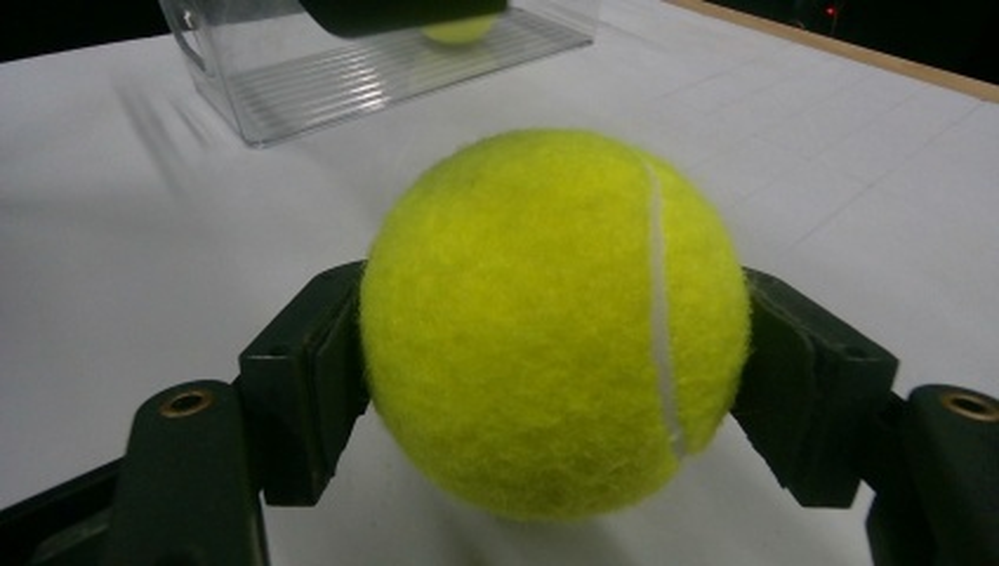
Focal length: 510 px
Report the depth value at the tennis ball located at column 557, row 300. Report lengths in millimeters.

51mm.

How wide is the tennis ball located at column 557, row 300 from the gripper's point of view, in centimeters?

4.6cm.

